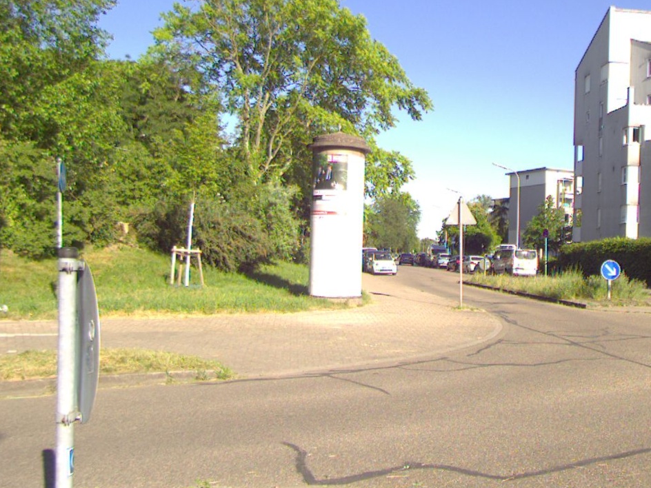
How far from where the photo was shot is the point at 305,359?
9699 millimetres

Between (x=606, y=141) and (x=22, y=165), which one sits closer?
(x=22, y=165)

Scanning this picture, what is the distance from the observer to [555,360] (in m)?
9.67

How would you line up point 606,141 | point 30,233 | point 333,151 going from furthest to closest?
point 606,141 > point 30,233 > point 333,151

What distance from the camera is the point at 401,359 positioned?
9780mm

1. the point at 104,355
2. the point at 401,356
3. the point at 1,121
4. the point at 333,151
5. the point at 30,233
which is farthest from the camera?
the point at 1,121

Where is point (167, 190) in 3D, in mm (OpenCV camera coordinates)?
(-5850, -1920, 25837)

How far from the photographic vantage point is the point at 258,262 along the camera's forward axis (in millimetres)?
25958

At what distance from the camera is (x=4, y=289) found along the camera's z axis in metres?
15.2

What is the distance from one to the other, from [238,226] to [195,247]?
3892 millimetres

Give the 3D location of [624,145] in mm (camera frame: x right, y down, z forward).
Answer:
(21499, -6794, 47365)

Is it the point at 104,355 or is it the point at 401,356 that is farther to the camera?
the point at 401,356

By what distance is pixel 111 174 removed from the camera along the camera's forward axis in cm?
2235

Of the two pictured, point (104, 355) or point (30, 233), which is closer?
point (104, 355)

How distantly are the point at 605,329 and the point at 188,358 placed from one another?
28.9 feet

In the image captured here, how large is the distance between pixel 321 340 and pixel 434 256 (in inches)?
2305

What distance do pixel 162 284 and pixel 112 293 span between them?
11.9 feet

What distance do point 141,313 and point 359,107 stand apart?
20066 millimetres

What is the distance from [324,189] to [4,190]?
31.3 ft

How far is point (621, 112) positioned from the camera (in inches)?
1885

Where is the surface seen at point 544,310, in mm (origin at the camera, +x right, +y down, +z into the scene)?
(5730, 1667, 17347)

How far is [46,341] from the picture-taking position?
32.9ft

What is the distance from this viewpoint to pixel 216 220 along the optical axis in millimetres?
22280
